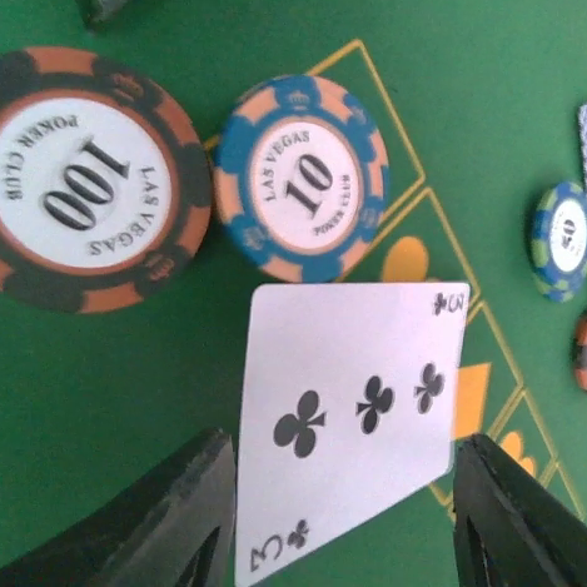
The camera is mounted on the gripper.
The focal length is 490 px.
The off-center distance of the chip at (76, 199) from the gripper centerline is 4.1cm left.
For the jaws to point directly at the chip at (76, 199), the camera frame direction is up.
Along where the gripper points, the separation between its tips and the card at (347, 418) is 2.8cm.
